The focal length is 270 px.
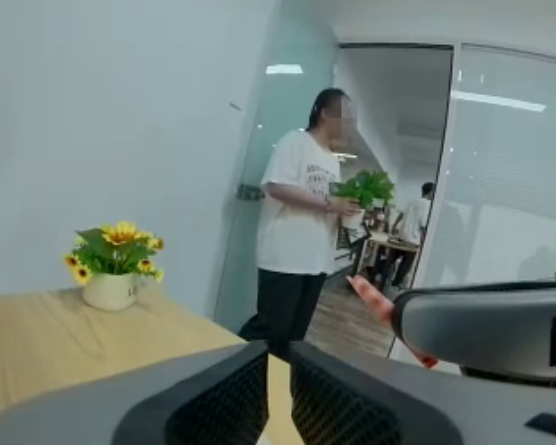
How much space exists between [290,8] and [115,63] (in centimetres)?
110.7

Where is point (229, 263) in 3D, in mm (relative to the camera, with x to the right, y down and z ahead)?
(-239, 205, 1317)

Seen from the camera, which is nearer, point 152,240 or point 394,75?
point 152,240

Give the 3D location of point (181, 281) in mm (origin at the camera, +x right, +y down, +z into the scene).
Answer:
(-447, 276, 1199)

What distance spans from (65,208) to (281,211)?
32.56 inches

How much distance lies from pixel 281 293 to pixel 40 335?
96.0cm

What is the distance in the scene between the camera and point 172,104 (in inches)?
37.03

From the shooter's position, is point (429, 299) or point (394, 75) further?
point (394, 75)

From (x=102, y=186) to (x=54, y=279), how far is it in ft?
1.132

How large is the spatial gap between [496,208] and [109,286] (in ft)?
6.495

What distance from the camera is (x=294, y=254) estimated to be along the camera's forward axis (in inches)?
46.62

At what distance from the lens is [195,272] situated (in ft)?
4.147

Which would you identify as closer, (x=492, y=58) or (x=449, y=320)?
(x=449, y=320)

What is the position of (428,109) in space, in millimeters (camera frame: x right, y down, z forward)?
(1269, -944, 1989)

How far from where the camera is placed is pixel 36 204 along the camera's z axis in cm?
63.4

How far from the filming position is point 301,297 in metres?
1.313

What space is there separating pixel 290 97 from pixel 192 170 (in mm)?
812

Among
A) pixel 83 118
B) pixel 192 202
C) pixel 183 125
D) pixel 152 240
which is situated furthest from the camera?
pixel 192 202

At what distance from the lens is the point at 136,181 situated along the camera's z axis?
90.7cm

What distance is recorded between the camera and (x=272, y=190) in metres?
1.146

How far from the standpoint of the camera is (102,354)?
14.16 inches

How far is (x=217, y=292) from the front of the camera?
144.2 cm

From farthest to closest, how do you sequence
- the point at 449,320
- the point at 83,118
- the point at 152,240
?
the point at 83,118, the point at 152,240, the point at 449,320
